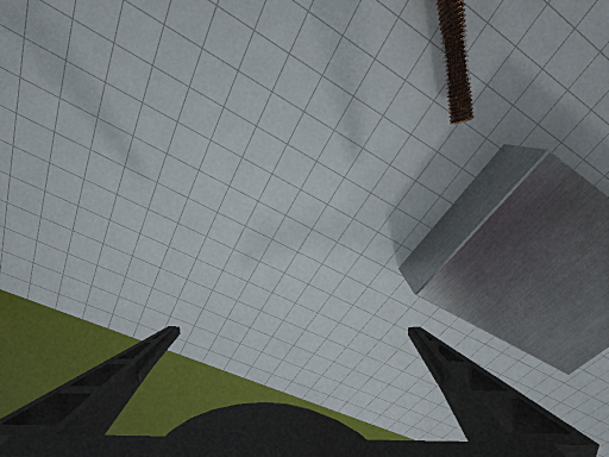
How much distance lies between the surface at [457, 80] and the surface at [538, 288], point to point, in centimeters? 12
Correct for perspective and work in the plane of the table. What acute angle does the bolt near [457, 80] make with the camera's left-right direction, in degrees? 71
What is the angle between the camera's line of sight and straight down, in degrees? 23
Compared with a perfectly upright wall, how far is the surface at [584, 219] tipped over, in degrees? 90
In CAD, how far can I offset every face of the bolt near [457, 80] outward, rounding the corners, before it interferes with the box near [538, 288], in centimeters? 3
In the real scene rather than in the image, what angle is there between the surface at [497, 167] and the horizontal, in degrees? 90
